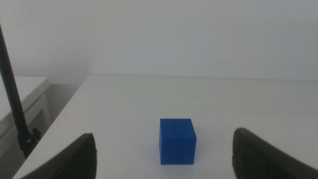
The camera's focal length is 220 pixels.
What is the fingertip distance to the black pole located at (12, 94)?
The gap is 43.4 cm.
